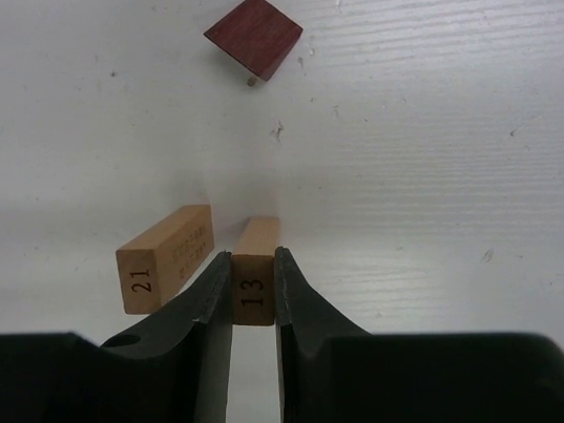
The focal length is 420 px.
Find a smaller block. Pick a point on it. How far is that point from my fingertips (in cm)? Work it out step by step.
Where the fingertips would meet: at (255, 259), depth ≈ 14.9 cm
Smaller block: at (254, 35), depth ≈ 17.9 cm
Ahead = object depth - fingertip depth = 17.9 - 14.9 = 3.0 cm
Right of the fingertips ≈ -0.1 cm
Down from the fingertips ≈ -9.3 cm
Straight-line distance = √(ahead² + right² + down²) = √(3.0² + (-0.1)² + (-9.3)²) = 9.8 cm
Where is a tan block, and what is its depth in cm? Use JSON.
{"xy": [252, 295], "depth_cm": 13.9}
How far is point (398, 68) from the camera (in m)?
0.19
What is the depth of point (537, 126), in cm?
18.8
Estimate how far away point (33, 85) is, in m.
0.21
